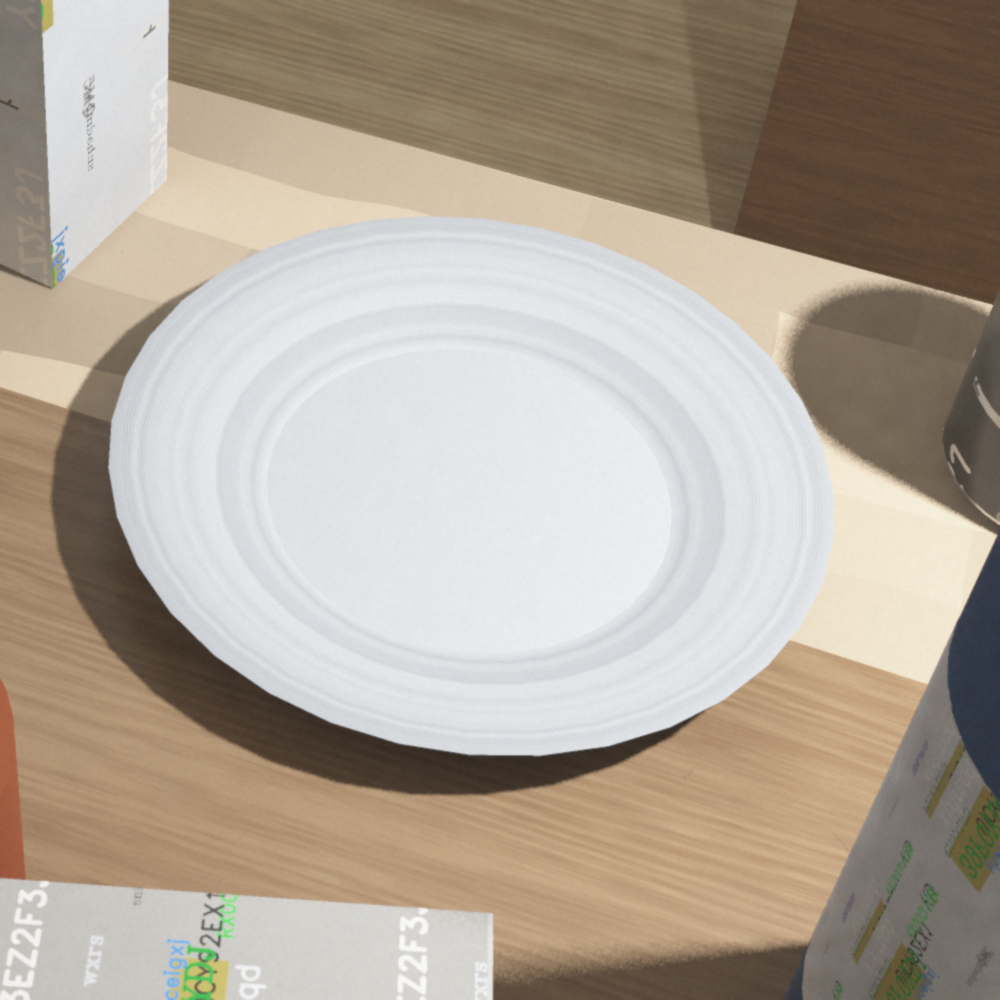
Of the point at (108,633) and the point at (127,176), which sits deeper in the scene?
the point at (127,176)
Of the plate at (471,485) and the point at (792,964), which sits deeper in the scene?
the plate at (471,485)
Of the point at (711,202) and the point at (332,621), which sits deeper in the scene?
the point at (711,202)
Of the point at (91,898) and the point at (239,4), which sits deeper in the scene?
the point at (239,4)
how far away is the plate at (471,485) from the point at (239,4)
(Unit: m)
1.583 m
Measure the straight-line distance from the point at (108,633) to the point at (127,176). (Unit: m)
0.171 m
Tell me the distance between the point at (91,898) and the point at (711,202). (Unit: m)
1.735 m
